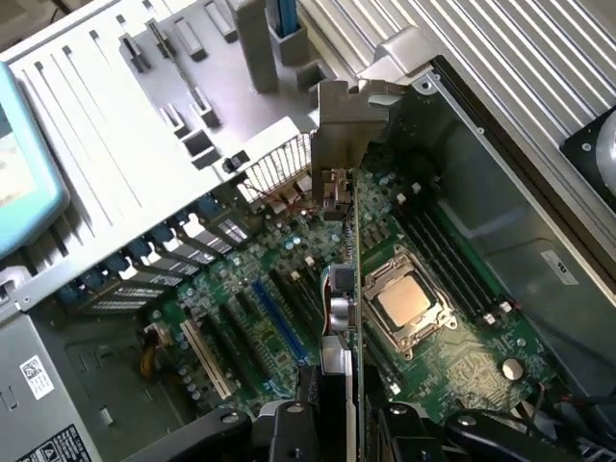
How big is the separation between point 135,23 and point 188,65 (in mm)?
106

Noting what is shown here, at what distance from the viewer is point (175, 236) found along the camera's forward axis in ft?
0.987

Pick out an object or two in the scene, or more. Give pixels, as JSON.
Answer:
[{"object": "card", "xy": [353, 290]}]

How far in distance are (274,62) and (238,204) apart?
0.179 m

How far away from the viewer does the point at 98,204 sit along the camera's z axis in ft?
1.459

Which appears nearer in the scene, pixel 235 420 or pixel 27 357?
pixel 235 420

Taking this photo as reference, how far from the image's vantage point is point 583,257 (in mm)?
244

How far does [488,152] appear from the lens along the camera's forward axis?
26.1cm

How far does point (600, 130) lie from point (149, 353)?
1.736 feet

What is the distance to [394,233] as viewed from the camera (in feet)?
1.320

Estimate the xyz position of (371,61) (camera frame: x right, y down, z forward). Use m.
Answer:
(0.079, -0.215, 0.464)

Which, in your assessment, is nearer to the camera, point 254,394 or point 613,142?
point 254,394

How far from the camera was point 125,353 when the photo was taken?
335 mm

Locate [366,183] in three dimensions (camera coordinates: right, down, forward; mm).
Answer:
(64, -57, 415)

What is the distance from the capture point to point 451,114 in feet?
0.895

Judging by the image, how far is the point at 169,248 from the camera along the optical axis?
302 millimetres

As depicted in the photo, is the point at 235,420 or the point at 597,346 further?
the point at 597,346

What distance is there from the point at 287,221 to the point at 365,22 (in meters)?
0.280
